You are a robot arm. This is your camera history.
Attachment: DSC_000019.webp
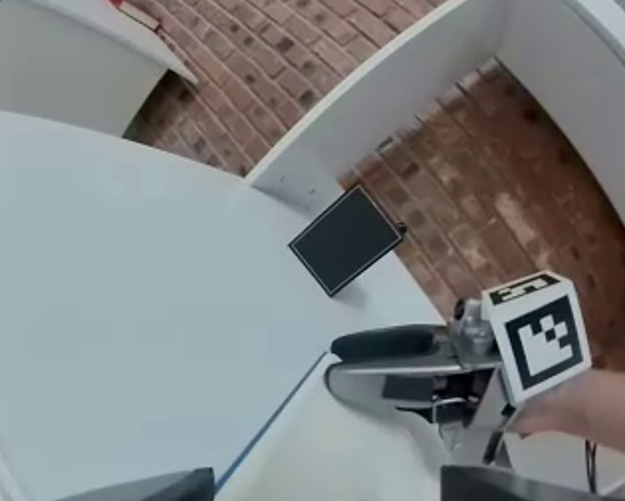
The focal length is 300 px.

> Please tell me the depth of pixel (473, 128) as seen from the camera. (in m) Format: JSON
{"value_m": 0.611}
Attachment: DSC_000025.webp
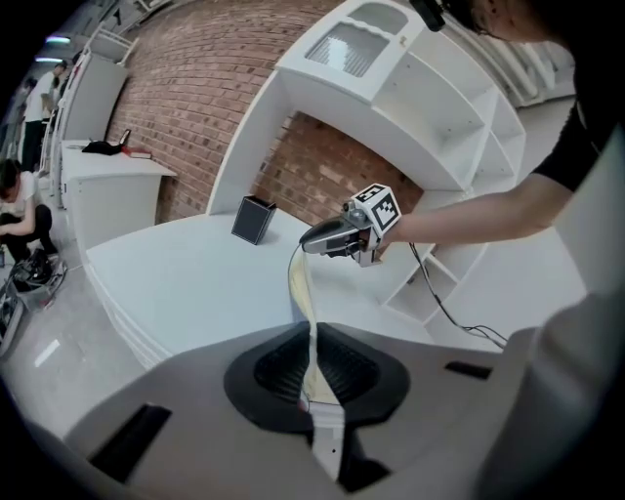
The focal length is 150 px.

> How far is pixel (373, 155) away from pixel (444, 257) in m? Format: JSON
{"value_m": 0.615}
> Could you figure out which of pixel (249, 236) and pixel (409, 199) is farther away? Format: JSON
{"value": "pixel (409, 199)"}
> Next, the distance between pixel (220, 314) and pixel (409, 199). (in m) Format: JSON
{"value_m": 0.863}
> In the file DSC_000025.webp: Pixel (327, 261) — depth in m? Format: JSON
{"value_m": 0.614}
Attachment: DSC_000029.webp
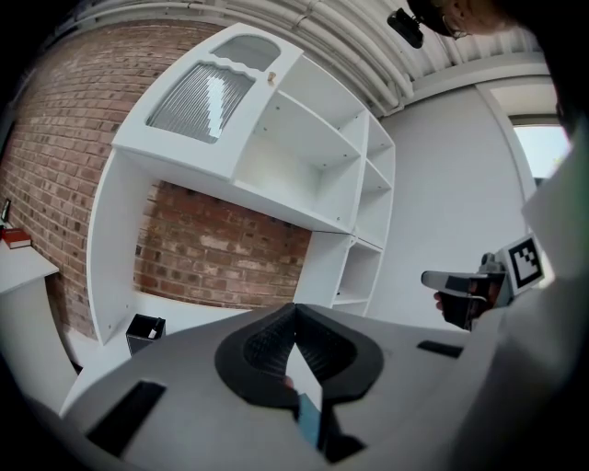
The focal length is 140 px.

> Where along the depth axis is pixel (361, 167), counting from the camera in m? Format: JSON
{"value_m": 0.493}
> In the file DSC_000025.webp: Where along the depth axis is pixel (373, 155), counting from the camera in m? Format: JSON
{"value_m": 0.603}
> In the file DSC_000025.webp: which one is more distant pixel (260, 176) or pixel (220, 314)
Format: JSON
{"value": "pixel (260, 176)"}
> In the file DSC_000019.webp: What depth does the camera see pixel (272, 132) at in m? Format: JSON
{"value_m": 0.785}
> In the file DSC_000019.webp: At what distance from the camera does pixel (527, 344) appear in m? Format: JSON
{"value_m": 0.158}
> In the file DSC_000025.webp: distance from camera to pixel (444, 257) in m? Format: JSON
{"value_m": 0.607}
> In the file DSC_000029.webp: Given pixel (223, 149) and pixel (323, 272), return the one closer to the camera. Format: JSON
{"value": "pixel (223, 149)"}
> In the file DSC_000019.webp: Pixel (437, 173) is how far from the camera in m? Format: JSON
{"value_m": 0.639}
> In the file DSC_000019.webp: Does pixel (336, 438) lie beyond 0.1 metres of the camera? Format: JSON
{"value": true}
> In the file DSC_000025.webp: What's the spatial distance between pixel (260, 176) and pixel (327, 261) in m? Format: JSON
{"value_m": 0.523}
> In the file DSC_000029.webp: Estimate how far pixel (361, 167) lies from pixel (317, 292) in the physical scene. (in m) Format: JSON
{"value_m": 0.532}
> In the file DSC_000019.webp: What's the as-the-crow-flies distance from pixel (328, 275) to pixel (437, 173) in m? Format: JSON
{"value_m": 0.419}
